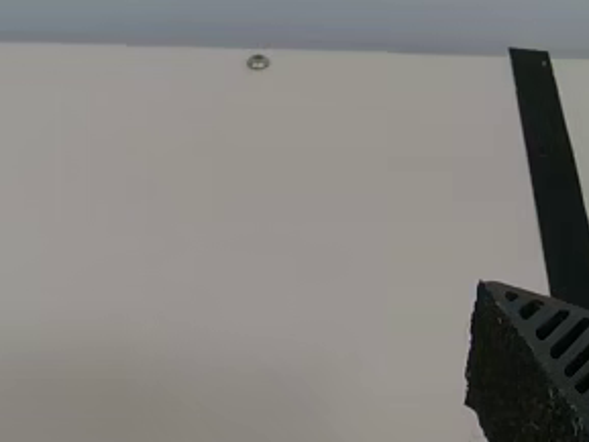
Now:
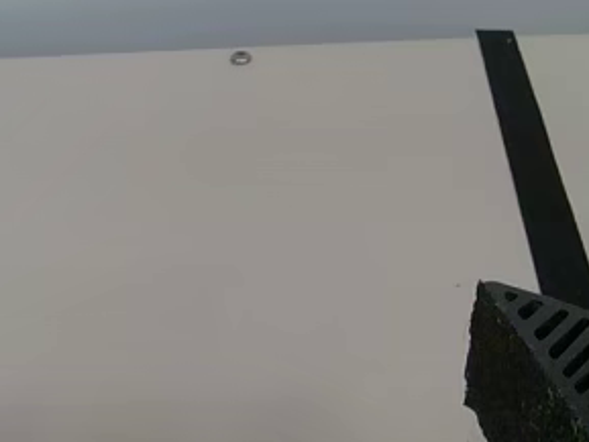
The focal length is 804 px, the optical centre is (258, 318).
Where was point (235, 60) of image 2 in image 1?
[252, 64]
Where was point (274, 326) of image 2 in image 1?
[279, 385]
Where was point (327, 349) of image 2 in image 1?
[334, 415]
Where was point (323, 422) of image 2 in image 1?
out of view
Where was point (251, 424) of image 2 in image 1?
out of view
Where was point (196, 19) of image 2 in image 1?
[213, 12]
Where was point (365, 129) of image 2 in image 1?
[386, 158]
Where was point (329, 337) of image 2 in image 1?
[337, 401]
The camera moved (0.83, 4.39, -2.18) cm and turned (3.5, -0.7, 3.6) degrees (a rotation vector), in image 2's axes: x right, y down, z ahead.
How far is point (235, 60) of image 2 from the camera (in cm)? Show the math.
In image 1: (252, 64)
Lens distortion: small
With the camera's turn undone = (252, 64) rotated by (-3.5, 0.7, -3.6) degrees = (248, 118)
Parallax in y = 118 - 60 = 58 px
Pixels from centre = 118 - 318 = -200 px
Depth = (focal length * move down - pixels from centre * move ahead) / parallax = (804 * 4.39 - (-200) * (-2.18)) / 58 = (3529.56 - 436) / 58 = 3093.56 / 58 = 53.3 cm
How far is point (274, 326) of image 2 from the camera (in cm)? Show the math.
In image 1: (279, 385)
Lens distortion: small
With the camera's turn undone = (279, 385) rotated by (-3.5, 0.7, -3.6) degrees = (295, 433)
Parallax in y = 433 - 326 = 107 px
Pixels from centre = 433 - 318 = 115 px
Depth = (focal length * move down - pixels from centre * move ahead) / parallax = (804 * 4.39 - 115 * (-2.18)) / 107 = (3529.56 - (-250.7)) / 107 = 3780.26 / 107 = 35.3 cm
